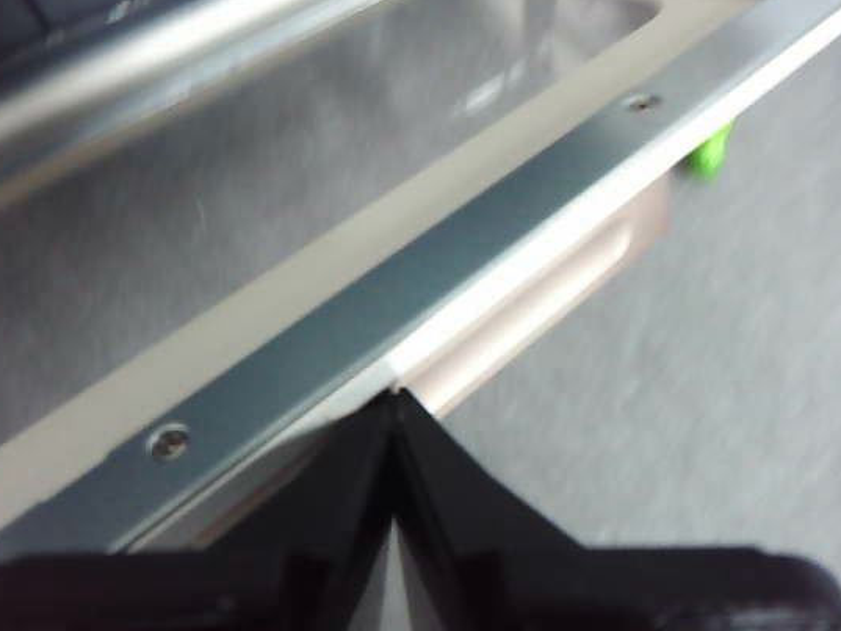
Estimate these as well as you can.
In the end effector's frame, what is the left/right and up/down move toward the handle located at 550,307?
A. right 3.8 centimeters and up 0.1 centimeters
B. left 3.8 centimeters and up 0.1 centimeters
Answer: A
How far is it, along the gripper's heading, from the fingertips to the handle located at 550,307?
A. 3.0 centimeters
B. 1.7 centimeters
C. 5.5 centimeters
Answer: C
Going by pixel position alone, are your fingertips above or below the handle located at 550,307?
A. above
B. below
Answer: B
